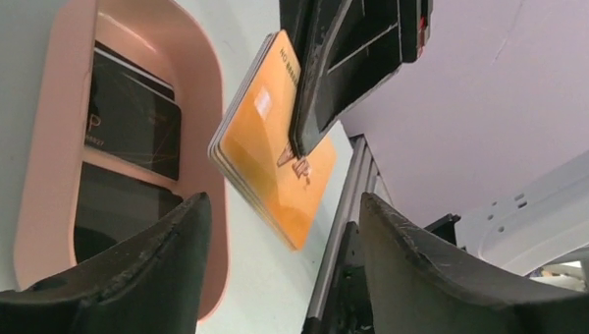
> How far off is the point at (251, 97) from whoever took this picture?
Approx. 0.14 metres
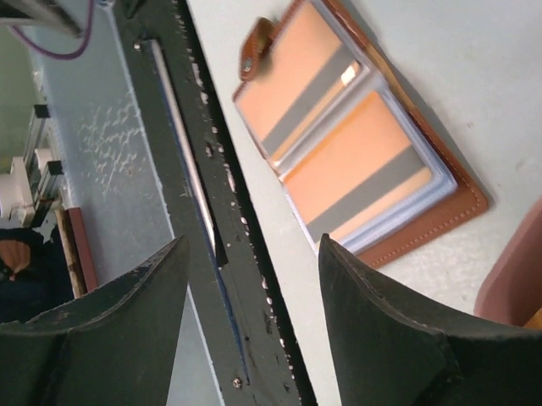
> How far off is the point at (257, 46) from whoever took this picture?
Approx. 0.23 metres
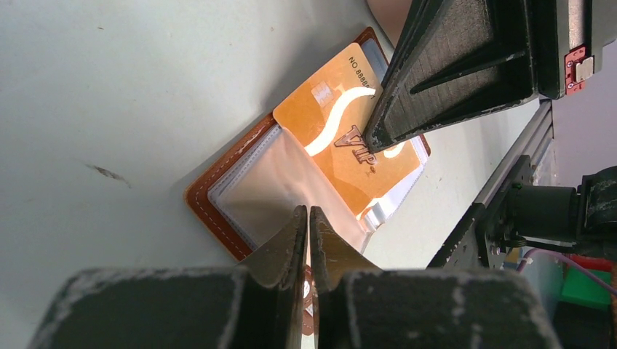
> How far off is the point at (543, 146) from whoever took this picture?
Approx. 0.53 metres
